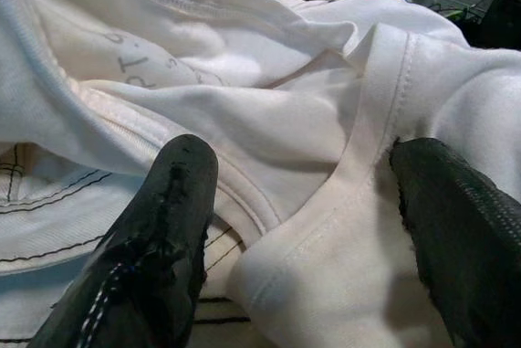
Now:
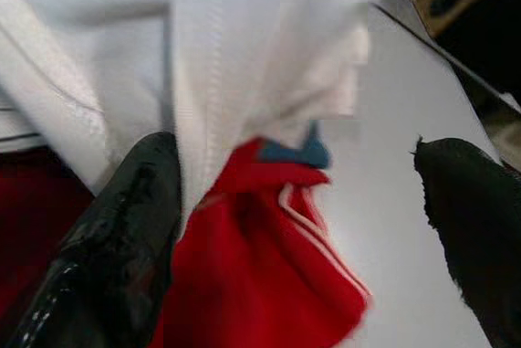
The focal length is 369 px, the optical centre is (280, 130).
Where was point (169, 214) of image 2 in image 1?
on the gripper
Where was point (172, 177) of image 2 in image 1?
on the gripper
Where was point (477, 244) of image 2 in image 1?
on the gripper
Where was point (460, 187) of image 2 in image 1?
on the gripper
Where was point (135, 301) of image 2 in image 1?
on the gripper
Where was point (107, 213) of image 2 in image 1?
on the gripper
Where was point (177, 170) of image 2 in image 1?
on the gripper
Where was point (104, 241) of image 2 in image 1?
on the gripper
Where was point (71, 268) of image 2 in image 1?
on the gripper
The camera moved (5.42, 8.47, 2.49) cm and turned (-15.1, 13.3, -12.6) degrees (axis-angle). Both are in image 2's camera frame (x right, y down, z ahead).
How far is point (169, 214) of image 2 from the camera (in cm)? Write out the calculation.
In image 1: it moves with the camera, so can't triangulate
Estimated depth ≈ 7.3 cm
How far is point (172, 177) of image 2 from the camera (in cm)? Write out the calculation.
In image 1: it moves with the camera, so can't triangulate
Estimated depth ≈ 7.8 cm
